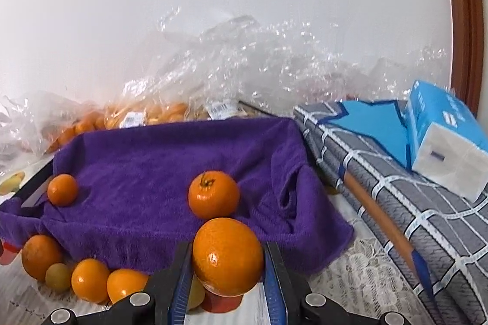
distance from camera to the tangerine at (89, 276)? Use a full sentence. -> From the lens, the tangerine at (89, 276) is about 16.1 cm away.
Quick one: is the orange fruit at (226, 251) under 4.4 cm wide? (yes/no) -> Yes
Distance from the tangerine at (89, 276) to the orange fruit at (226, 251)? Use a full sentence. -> The real-world distance between the orange fruit at (226, 251) and the tangerine at (89, 276) is approximately 12.0 cm.
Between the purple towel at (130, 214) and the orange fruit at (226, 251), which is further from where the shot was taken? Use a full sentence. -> Between the orange fruit at (226, 251) and the purple towel at (130, 214), the one lying at greater depth is the purple towel.
